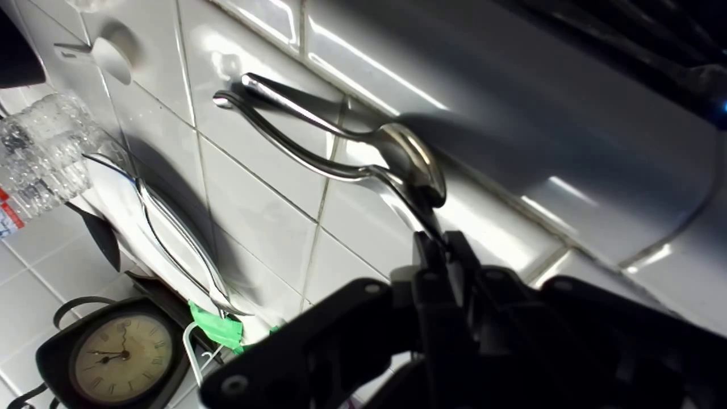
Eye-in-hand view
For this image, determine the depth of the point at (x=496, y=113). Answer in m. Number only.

0.150

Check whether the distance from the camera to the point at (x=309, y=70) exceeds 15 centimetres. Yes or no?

yes

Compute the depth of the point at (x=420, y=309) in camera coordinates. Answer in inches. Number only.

4.1

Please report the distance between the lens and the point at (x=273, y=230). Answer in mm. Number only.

313

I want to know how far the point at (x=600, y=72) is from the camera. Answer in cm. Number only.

16.1

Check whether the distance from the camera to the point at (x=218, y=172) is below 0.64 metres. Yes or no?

yes

